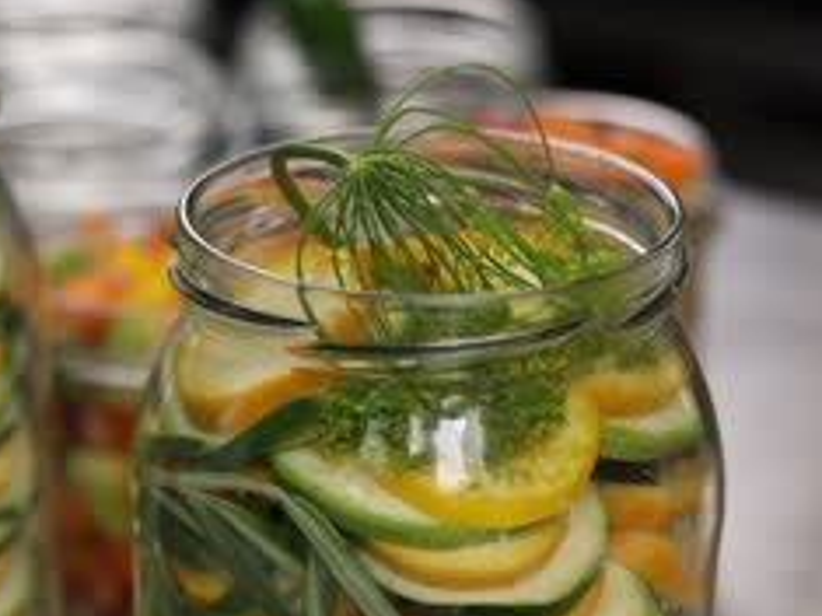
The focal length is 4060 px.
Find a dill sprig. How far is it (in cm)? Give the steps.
Pixel: (435, 208)
Edges: (285, 197), (599, 236)
Size in pixels = sqrt((599 - 285)^2 + (236 - 197)^2) = 316 px
Physical size: about 5.4 cm
Depth = focal length * physical size / size in pixels = 4060 * 5.4 / 316 = 69.4 cm
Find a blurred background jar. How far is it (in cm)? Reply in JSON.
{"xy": [103, 295], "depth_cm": 86.5}
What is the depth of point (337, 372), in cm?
66.6
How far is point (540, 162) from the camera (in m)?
0.729
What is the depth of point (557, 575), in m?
0.666
